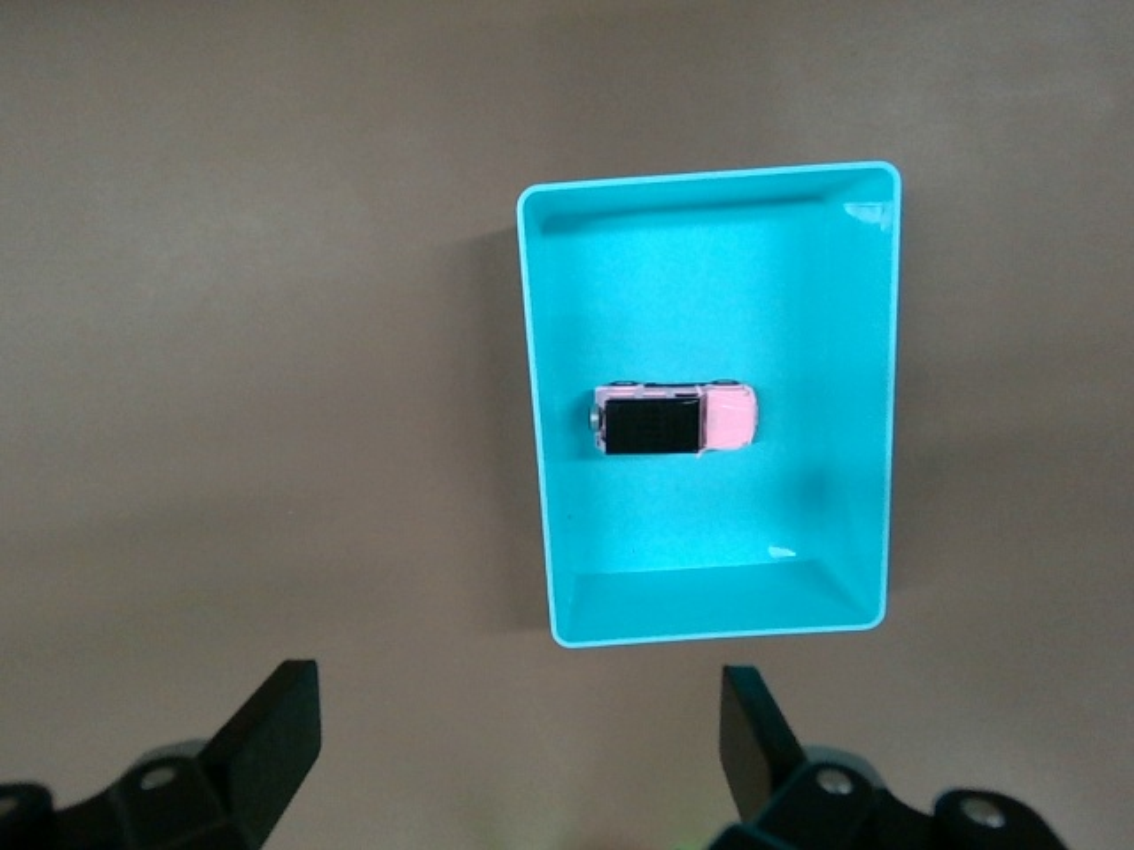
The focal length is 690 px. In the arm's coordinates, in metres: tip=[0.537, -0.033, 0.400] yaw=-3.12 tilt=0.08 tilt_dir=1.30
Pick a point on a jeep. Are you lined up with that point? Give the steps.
Jeep: at (675, 418)
Where the gripper would land: (564, 404)
Error right in the picture ≈ 0.084 m
Error up in the picture ≈ -0.005 m
Picture right, in the arm's axes = (cos(yaw), sin(yaw)) = (cos(-3.12), sin(-3.12)) = (-1.000, -0.022)
Picture up, in the arm's axes = (-sin(yaw), cos(yaw)) = (0.022, -1.000)
Move = error right * picture right + error up * picture up = 0.084 * (-1.000, -0.022) + (-0.005) * (0.022, -1.000) = (-0.084, 0.003) m
New position = tip + move = (0.537, -0.033) + (-0.084, 0.003) = (0.453, -0.030) m
Length of the move = sqrt((-0.084)^2 + 0.003^2) = 0.084 m
Lined up (within 0.02 m)? 0.084 >= 0.02, so no
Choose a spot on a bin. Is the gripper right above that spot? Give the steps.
Bin: at (709, 179)
Where the gripper would land: (564, 404)
Error right in the picture ≈ 0.096 m
Error up in the picture ≈ 0.159 m
Picture right, in the arm's axes = (cos(yaw), sin(yaw)) = (cos(-3.12), sin(-3.12)) = (-1.000, -0.022)
Picture up, in the arm's axes = (-sin(yaw), cos(yaw)) = (0.022, -1.000)
Move = error right * picture right + error up * picture up = 0.096 * (-1.000, -0.022) + 0.159 * (0.022, -1.000) = (-0.093, -0.161) m
New position = tip + move = (0.537, -0.033) + (-0.093, -0.161) = (0.444, -0.194) m
Length of the move = sqrt((-0.093)^2 + (-0.161)^2) = 0.186 m
Lined up (within 0.02 m)? 0.186 >= 0.02, so no
